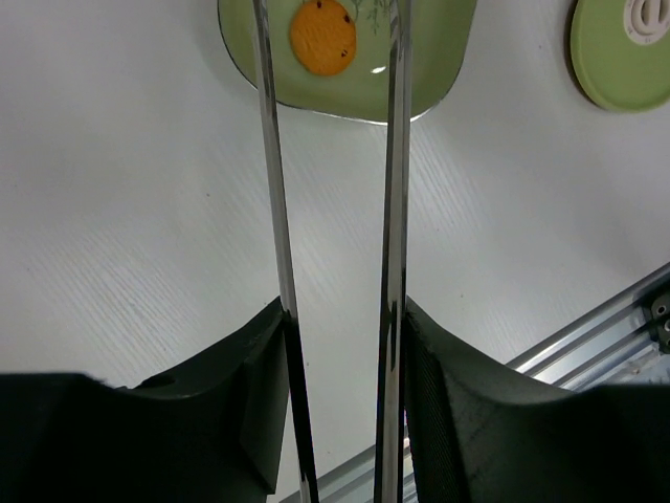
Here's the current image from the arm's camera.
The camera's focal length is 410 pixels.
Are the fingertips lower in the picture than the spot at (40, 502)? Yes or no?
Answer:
No.
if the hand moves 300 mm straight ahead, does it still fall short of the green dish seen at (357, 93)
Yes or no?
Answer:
No.
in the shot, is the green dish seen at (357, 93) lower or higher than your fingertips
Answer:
Higher.
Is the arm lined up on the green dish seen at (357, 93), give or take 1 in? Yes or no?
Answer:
Yes.
